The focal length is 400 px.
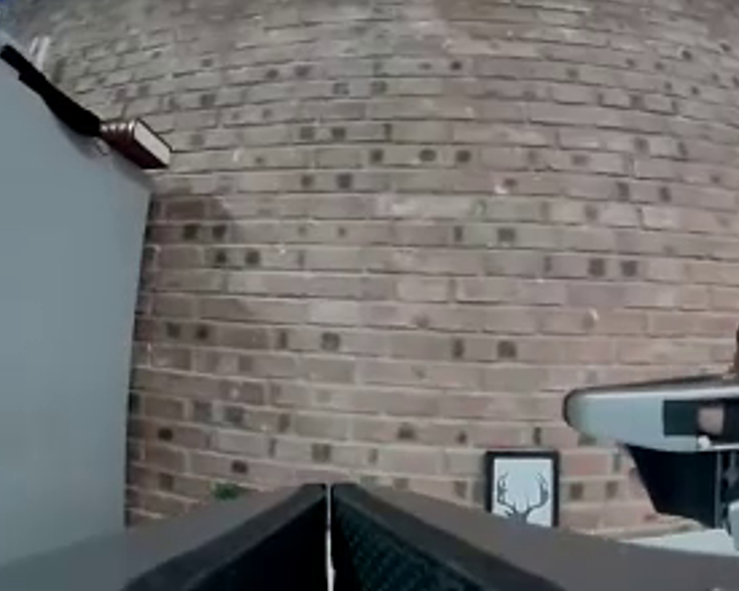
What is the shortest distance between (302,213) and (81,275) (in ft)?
1.538

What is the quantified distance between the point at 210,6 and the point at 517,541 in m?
1.349

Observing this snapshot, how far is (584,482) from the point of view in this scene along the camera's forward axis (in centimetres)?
78.0

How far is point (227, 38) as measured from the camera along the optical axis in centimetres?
95.3

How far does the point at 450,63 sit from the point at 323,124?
0.344m

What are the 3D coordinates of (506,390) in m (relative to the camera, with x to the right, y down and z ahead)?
(0.282, 0.195, 0.813)

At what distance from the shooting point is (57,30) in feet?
3.334

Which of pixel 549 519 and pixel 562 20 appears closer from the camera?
pixel 549 519

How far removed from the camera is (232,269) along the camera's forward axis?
0.873 metres

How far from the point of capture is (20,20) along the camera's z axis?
104.8 centimetres

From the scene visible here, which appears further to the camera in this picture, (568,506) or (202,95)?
(202,95)

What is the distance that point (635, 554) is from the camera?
67mm

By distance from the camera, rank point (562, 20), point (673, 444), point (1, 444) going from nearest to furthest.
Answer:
point (673, 444)
point (1, 444)
point (562, 20)

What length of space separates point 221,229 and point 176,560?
0.898 meters

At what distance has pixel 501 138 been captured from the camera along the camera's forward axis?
877mm

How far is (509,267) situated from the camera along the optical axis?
84.3 centimetres

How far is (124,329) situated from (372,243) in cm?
56.0

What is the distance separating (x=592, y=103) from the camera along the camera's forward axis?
0.877 metres

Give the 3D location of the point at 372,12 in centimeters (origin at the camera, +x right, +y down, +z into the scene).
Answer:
(2.1, -73.7, 93.7)

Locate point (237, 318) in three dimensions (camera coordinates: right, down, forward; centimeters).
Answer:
(-28.8, 5.1, 85.9)

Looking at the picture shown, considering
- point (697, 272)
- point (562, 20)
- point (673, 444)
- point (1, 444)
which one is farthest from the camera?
point (562, 20)

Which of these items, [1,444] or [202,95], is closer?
[1,444]

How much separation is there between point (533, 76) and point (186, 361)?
3.464 feet
